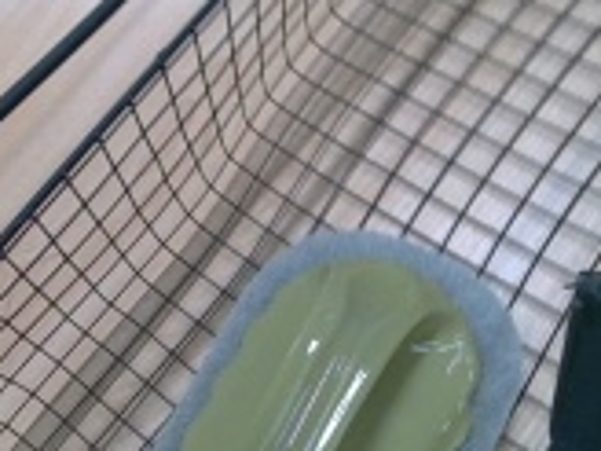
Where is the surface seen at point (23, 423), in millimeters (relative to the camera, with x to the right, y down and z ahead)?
(-89, 65, 244)

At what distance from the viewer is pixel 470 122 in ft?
0.92

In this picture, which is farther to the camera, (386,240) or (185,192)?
(185,192)

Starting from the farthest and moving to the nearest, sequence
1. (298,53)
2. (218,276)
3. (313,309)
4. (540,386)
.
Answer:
(298,53)
(218,276)
(540,386)
(313,309)

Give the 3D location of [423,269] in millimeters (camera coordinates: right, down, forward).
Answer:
(35, 13, 250)

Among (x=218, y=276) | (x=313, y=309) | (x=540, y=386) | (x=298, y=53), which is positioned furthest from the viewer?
(x=298, y=53)

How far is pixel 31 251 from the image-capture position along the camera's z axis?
0.27m

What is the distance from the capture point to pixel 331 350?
0.680 ft

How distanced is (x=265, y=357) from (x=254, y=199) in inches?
3.04

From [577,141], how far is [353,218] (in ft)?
0.23

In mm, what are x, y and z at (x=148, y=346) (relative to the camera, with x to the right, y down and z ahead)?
(-50, 39, 254)

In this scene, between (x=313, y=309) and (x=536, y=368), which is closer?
(x=313, y=309)

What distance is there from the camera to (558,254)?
25.8 centimetres

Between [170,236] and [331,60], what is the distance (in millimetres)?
86

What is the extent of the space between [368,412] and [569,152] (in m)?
0.12

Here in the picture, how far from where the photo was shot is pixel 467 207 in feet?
0.87

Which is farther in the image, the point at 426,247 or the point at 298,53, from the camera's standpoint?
the point at 298,53

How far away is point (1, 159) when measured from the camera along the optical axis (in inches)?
11.42

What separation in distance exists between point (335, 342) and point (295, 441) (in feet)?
0.10

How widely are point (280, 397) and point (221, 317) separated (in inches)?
2.47

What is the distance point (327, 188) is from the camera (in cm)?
27.4

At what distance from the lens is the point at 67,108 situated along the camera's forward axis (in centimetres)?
29.7

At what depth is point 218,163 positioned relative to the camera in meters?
0.28
